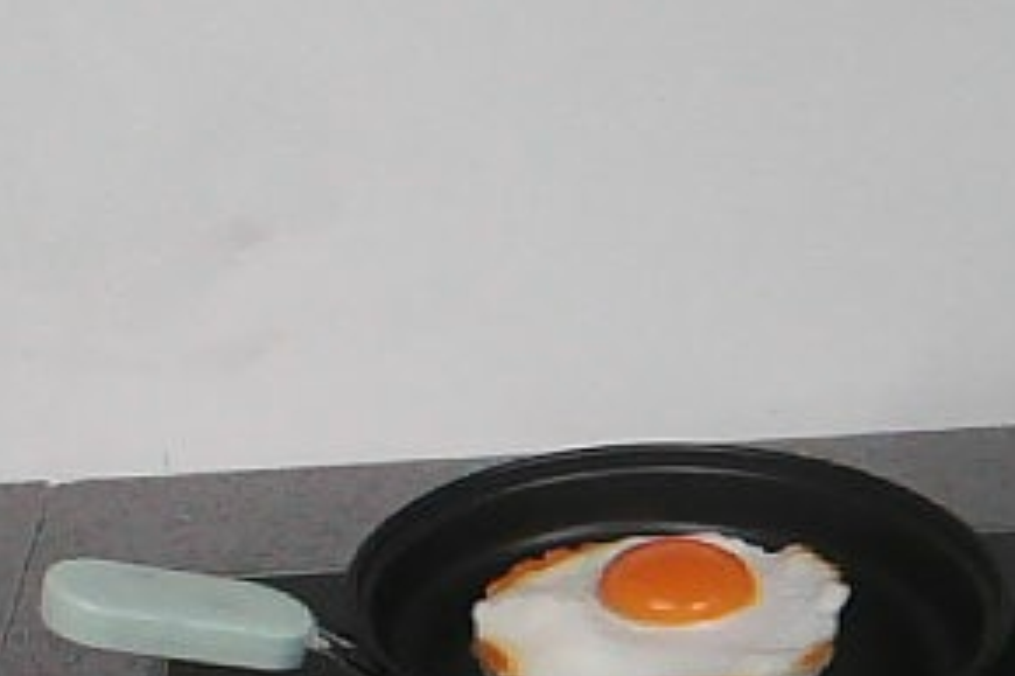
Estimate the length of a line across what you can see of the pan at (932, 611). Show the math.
Real size: about 22.7 cm
Opposite edges: (54, 628), (1006, 628)
Size in pixels = 1006 - 54 = 952 px
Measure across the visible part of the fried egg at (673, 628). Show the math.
Real size: about 9.2 cm
Opposite edges: (474, 628), (834, 628)
Size in pixels = 834 - 474 = 360 px
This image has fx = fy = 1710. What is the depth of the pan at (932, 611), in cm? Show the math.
Depth = focal length * real size / size in pixels = 1710 * 22.7 / 952 = 40.8 cm
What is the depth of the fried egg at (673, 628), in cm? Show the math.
Depth = focal length * real size / size in pixels = 1710 * 9.2 / 360 = 43.7 cm
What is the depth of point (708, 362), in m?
0.716
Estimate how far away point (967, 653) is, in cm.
41.9
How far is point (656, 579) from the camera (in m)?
0.463
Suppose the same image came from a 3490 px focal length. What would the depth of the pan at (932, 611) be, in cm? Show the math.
Depth = focal length * real size / size in pixels = 3490 * 22.7 / 952 = 83.2 cm
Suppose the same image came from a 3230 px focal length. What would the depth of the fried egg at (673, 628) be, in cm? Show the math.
Depth = focal length * real size / size in pixels = 3230 * 9.2 / 360 = 82.5 cm
